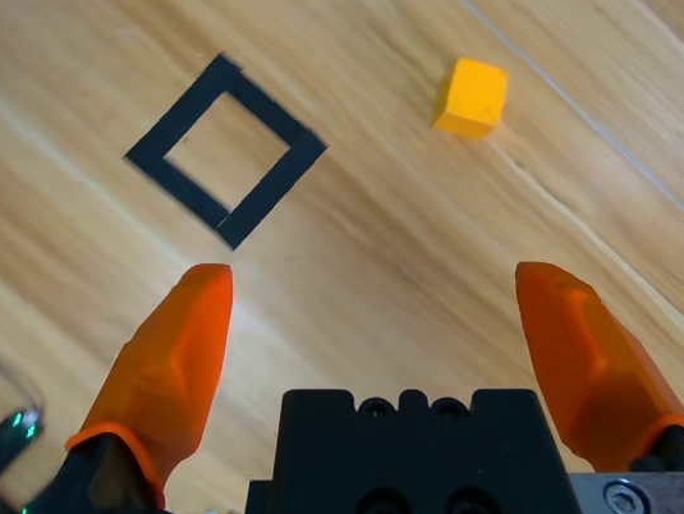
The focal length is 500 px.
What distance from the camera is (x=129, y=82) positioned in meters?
0.356

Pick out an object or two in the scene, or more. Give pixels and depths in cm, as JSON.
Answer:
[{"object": "tape square", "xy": [225, 148], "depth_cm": 36.2}]

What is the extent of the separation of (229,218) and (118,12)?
0.166 m

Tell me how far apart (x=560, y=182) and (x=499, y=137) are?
0.060 m

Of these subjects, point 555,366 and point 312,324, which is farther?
point 312,324

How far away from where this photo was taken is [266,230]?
36.4cm

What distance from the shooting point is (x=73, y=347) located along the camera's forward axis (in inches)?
13.87

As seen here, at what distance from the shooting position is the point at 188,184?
0.360 m

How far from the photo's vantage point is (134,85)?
1.170 feet

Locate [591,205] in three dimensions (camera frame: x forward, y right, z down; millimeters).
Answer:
(384, 195, -40)

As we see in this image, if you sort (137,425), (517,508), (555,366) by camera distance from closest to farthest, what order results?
(517,508) < (137,425) < (555,366)

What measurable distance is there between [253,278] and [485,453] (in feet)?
0.997

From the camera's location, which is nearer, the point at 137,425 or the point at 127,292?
the point at 137,425

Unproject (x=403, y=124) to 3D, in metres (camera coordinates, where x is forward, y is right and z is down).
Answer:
(0.372, 0.046, -0.099)

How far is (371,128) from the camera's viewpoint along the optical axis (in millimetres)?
370

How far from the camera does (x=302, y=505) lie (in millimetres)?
65

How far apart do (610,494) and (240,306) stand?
1.013ft

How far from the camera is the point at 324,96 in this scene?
1.206ft
